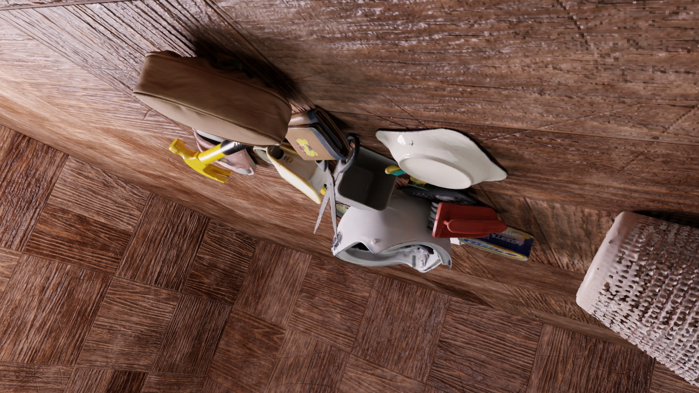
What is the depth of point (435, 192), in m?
0.87
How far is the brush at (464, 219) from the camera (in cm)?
89.0
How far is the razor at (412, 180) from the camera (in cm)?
81.9
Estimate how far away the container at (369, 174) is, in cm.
87.3
